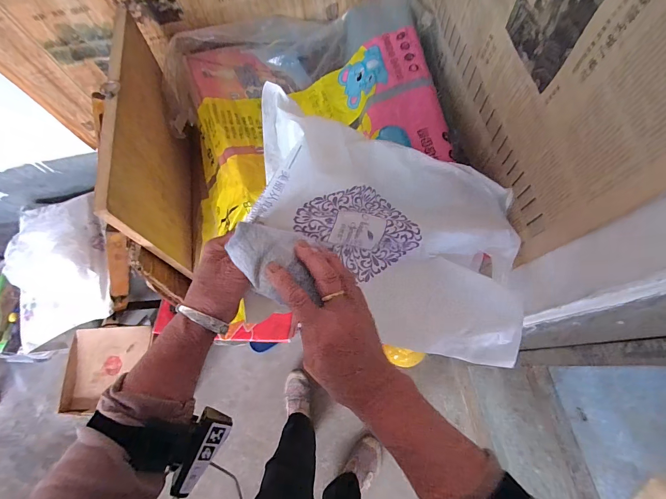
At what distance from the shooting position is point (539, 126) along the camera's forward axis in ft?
1.175

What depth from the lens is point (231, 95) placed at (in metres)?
0.593

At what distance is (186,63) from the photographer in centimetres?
59.5

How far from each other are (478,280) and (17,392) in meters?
1.561

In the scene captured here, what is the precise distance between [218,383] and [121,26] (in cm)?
100.6

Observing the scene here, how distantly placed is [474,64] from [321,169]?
0.927 ft

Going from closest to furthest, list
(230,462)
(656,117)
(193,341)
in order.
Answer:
(656,117) < (193,341) < (230,462)

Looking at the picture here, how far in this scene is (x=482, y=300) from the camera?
0.388 metres

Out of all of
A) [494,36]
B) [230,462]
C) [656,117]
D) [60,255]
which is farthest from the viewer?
[230,462]

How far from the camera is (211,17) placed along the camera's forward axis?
23.53 inches

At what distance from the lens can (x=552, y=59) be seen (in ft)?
1.057

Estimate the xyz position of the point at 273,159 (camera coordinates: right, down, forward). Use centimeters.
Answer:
(-6.3, -9.6, 35.2)

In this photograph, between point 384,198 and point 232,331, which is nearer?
point 384,198

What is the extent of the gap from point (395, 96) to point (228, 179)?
29.8 cm

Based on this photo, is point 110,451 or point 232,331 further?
point 232,331

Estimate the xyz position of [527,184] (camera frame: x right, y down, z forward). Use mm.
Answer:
(235, -79, 399)

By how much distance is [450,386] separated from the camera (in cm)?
109.1

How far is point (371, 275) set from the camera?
1.342 ft

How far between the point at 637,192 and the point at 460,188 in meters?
0.200

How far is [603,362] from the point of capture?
0.446m

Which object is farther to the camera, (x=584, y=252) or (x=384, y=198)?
(x=384, y=198)

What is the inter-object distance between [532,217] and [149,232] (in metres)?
0.534

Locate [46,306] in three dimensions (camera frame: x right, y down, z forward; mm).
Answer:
(-739, 148, 850)
